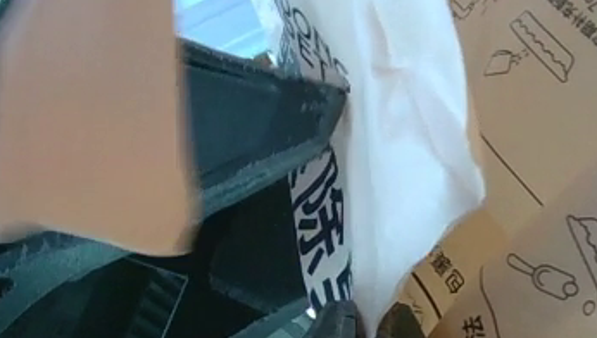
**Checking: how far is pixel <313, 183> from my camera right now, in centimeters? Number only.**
15.3

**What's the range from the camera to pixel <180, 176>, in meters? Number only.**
0.155

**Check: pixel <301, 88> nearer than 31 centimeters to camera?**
yes

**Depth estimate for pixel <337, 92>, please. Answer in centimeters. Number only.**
14.3

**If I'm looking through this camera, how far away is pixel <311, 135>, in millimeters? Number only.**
142

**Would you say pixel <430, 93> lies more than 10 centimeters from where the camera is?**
yes

